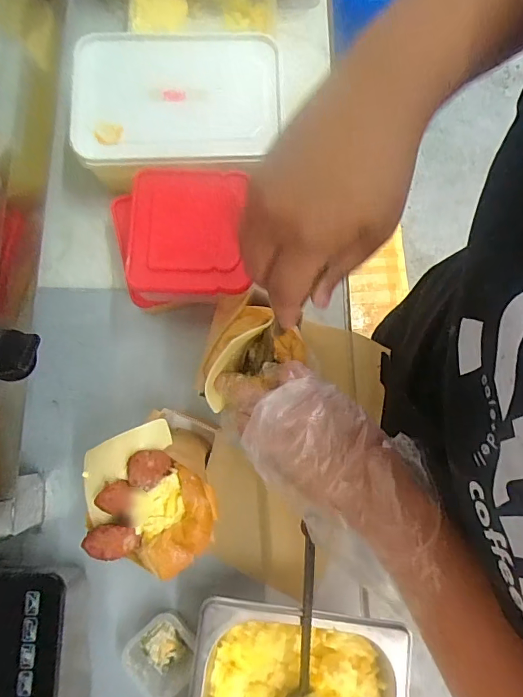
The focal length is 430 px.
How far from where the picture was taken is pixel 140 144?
0.434m

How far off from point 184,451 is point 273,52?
0.405 metres

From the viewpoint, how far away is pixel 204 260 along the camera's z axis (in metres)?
0.396

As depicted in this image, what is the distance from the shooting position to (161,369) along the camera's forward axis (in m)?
0.451

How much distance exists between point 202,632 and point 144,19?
0.649 metres

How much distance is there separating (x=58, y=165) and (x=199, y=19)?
265 millimetres

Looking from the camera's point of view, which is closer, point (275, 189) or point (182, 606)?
point (275, 189)

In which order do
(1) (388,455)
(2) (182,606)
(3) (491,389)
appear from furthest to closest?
(2) (182,606) > (1) (388,455) > (3) (491,389)

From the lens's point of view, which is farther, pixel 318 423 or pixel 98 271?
pixel 98 271

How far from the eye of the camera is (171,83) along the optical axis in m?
0.440

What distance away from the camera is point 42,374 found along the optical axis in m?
0.440

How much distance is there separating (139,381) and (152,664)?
0.259 meters

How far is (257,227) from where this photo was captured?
0.217 meters

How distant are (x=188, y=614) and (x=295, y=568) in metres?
0.111

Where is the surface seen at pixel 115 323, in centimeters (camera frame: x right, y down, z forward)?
(-15.7, -2.7, 46.1)

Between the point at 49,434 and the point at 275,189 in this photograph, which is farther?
the point at 49,434

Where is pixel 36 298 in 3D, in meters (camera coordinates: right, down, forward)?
(-0.242, -0.054, 0.465)

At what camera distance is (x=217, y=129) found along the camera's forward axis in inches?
17.14

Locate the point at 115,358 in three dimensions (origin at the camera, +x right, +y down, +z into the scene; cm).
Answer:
(-15.4, 1.1, 45.3)

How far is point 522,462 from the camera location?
6.22 inches

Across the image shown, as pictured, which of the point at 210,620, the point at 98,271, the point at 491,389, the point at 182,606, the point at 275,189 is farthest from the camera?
the point at 98,271

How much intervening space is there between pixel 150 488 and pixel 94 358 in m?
0.180

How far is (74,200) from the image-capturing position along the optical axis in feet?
1.585
